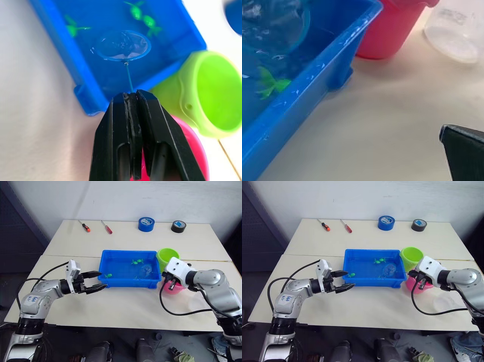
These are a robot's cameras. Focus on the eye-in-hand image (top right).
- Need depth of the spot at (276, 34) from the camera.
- 12.5 in
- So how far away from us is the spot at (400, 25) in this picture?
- 14.4 in
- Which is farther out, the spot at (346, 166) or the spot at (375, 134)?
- The spot at (375, 134)
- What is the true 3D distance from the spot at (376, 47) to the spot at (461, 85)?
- 4.3 in
